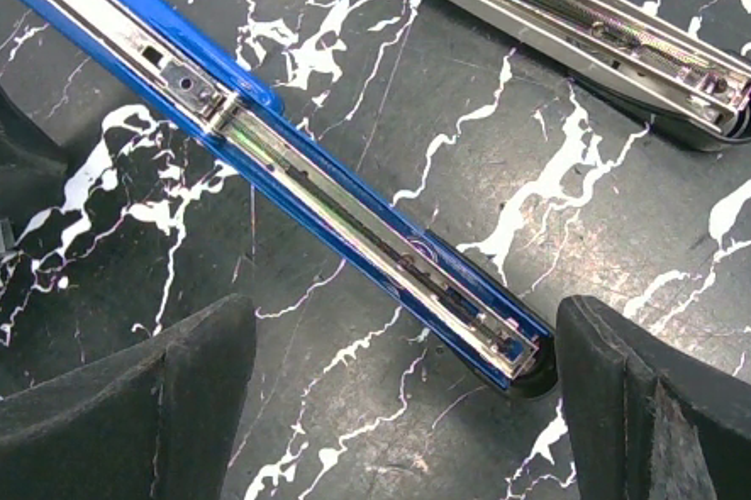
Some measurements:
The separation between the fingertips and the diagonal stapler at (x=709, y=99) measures five inches.
